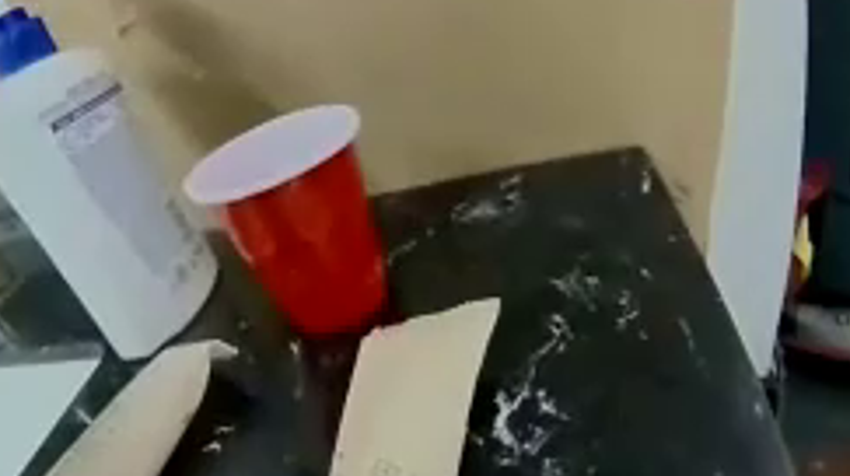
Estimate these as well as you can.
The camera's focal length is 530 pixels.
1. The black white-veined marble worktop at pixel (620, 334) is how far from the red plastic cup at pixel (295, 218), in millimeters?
The distance from the red plastic cup to the black white-veined marble worktop is 122 millimetres.
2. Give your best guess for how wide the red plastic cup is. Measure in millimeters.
A grasp on the red plastic cup requires a jaw opening of about 55 millimetres.
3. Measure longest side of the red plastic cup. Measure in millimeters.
The span of the red plastic cup along its longest direction is 94 millimetres.
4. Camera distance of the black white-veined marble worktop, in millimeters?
Relative to the camera, the black white-veined marble worktop sits at a depth of 174 millimetres.
